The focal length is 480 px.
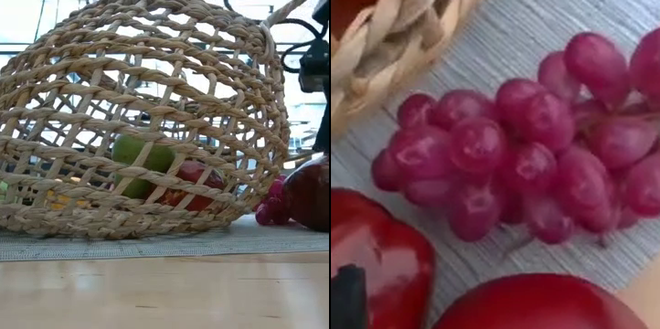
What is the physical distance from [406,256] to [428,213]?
48 mm

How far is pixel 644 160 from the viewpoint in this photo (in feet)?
0.516

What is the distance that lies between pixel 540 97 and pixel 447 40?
0.034 meters

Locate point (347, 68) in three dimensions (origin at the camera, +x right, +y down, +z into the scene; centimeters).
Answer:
(-3.6, -2.3, 11.8)

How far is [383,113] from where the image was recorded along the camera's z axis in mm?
212

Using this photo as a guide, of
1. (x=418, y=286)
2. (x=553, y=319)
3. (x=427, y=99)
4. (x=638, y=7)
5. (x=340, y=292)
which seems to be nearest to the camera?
(x=340, y=292)

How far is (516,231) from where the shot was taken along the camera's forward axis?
18.9 cm

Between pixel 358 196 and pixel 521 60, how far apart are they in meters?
0.095

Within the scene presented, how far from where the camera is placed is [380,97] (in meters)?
0.148

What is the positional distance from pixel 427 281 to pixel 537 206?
44 mm

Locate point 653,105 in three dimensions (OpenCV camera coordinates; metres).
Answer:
(0.053, -0.020, 0.161)

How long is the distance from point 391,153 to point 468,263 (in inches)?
2.31

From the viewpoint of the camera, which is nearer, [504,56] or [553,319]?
[553,319]

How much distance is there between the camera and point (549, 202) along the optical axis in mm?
154

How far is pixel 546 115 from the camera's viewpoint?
0.152m

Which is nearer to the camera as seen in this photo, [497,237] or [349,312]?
[349,312]

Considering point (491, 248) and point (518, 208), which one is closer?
point (518, 208)

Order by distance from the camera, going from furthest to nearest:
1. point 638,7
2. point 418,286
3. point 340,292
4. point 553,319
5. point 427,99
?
point 638,7 > point 427,99 > point 418,286 > point 553,319 > point 340,292

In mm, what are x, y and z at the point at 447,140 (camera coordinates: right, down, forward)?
(-16, -8, 157)

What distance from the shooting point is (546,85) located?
16.9 centimetres

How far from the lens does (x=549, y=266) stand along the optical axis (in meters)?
0.184

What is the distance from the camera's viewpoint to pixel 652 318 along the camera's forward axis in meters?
0.173
